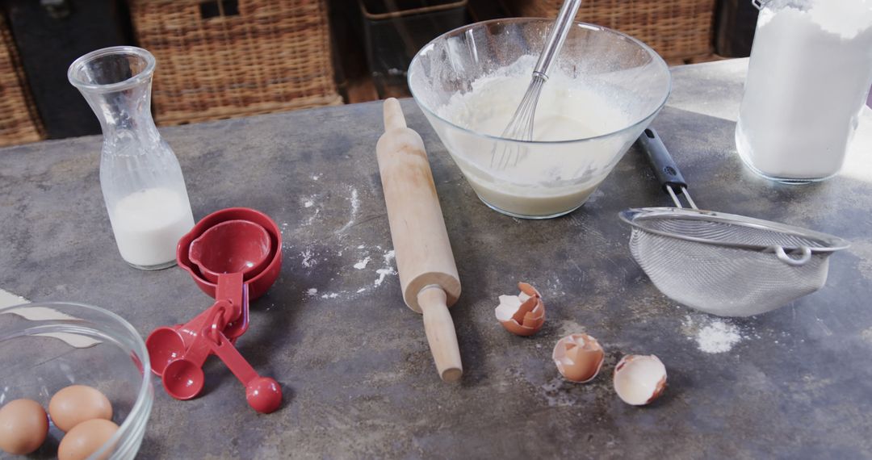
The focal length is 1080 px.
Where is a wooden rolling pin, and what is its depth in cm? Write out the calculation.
Position in the image: (421, 239)
Edge pixels: (389, 100), (451, 380)
Size in pixels = √((451 − 389)² + (380 − 100)²) = 287 px
Real size ≈ 26.8 cm
Distance = focal length × real size / size in pixels = 1080 × 26.8 / 287 = 100.9 cm
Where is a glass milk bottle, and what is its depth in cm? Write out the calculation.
Position in the image: (133, 156)
Edge pixels: (107, 48), (161, 267)
Size in pixels = √((161 − 107)² + (267 − 48)²) = 226 px
Real size ≈ 21.7 cm
Distance = focal length × real size / size in pixels = 1080 × 21.7 / 226 = 103.7 cm
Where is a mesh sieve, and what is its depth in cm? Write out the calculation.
Position in the image: (722, 251)
Edge pixels: (621, 212), (819, 287)
Size in pixels = √((819 − 621)² + (287 − 212)²) = 212 px
Real size ≈ 18.7 cm
Distance = focal length × real size / size in pixels = 1080 × 18.7 / 212 = 95.3 cm
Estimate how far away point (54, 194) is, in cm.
116.2
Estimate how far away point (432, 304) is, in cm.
95.6
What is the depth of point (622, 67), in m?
1.163
